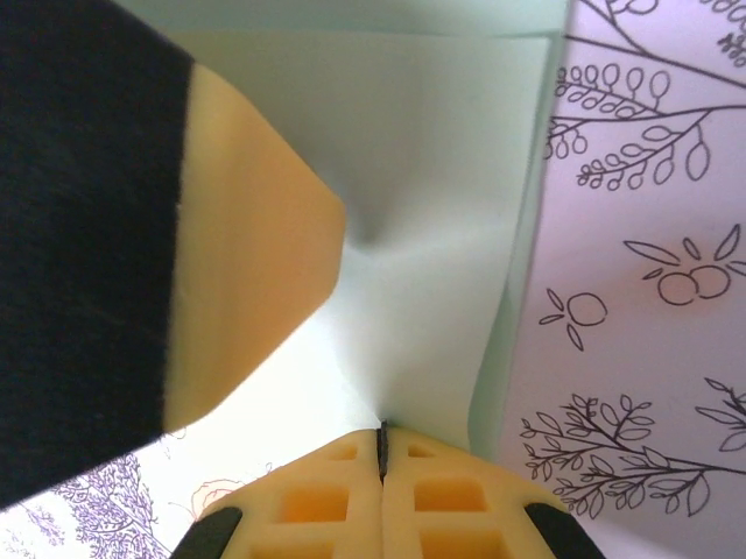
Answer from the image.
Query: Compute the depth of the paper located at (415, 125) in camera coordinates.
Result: 7.6 centimeters.
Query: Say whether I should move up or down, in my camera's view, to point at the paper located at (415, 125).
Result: Up.
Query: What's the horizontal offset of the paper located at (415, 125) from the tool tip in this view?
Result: 0.5 centimeters right.
